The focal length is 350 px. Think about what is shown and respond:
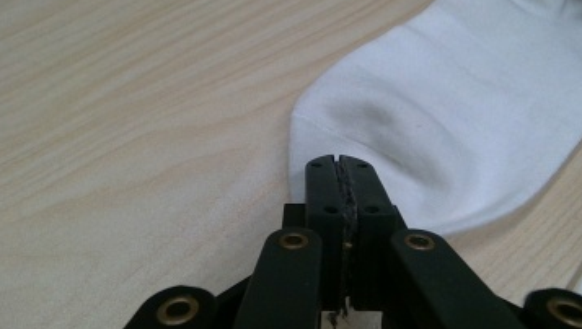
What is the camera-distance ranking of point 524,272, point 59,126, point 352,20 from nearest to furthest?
1. point 524,272
2. point 59,126
3. point 352,20

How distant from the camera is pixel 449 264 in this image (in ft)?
0.200

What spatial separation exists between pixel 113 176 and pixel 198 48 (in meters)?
0.064

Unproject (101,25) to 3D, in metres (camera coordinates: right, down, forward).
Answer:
(-0.082, -0.060, 0.156)

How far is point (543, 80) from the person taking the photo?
0.140 meters

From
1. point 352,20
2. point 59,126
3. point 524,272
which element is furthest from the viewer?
point 352,20

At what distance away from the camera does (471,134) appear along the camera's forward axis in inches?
4.46

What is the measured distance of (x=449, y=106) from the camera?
0.118 meters

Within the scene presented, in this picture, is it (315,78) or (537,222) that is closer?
(537,222)

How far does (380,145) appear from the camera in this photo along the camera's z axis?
0.105 m

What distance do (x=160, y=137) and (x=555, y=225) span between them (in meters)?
0.137

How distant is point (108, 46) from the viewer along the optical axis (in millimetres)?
150

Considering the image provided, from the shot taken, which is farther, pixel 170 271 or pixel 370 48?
pixel 370 48

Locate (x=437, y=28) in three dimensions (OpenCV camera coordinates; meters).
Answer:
(0.064, -0.059, 0.152)

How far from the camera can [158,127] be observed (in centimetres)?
12.9

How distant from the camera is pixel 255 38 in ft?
0.503

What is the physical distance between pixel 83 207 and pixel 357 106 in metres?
0.092

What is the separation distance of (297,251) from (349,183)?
0.088 ft

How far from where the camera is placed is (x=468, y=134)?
11.3 centimetres

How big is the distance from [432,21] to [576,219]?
0.098 metres

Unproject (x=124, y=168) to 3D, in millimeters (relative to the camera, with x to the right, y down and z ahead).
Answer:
(-56, 1, 121)

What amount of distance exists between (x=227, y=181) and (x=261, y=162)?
13mm
